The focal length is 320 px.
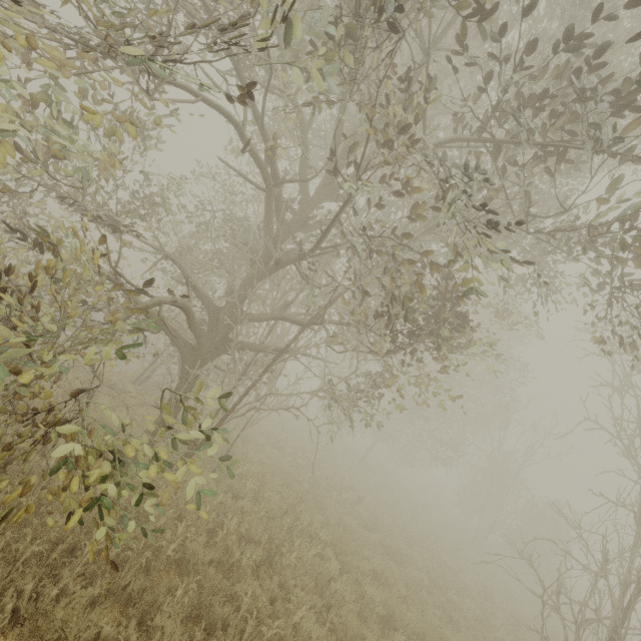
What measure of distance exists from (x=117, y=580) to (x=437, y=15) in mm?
12531

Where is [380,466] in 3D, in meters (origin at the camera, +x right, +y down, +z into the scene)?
(4.76, 11.65, 25.62)

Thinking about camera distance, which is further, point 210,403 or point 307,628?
point 307,628

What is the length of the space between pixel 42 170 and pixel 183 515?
20.1 feet

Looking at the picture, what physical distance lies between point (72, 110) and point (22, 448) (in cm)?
546

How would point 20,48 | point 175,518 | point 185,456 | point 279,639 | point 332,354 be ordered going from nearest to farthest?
point 20,48 → point 279,639 → point 175,518 → point 185,456 → point 332,354

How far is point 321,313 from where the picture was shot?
733 centimetres

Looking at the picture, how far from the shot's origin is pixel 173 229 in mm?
9148

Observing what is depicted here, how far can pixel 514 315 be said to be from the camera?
575 cm

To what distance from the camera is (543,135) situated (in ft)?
13.5

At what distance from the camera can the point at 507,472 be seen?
72.0 feet

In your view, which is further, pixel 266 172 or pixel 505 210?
pixel 505 210

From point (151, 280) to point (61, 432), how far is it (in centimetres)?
166

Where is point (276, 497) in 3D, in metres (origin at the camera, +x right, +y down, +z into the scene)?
(-1.26, 5.11, 9.26)

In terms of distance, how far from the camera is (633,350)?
4.23 m

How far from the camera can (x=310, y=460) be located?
47.9 feet

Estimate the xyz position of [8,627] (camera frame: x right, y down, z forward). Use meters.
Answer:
(-3.34, 3.29, 3.43)

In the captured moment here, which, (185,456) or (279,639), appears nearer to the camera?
(279,639)

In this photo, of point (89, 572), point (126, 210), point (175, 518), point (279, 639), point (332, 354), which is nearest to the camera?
point (89, 572)

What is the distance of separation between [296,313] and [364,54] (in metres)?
5.15

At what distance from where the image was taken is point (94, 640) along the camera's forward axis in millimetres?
3799

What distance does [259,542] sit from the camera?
264 inches
